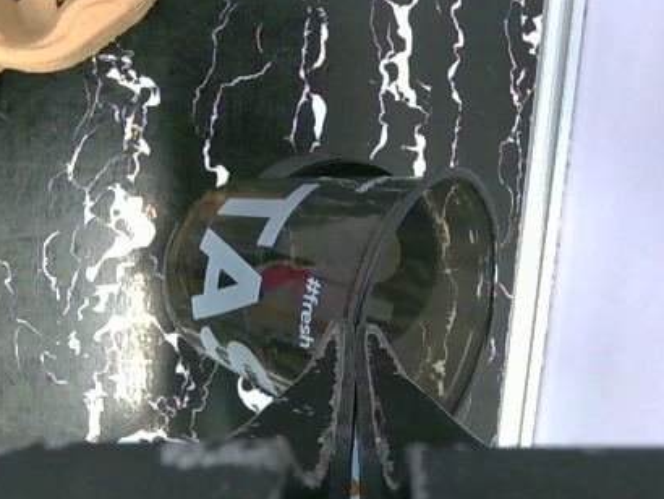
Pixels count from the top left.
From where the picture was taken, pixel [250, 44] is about 378 millimetres away.
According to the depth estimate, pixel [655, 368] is 389 millimetres from the camera.
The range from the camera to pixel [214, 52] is 374 millimetres.
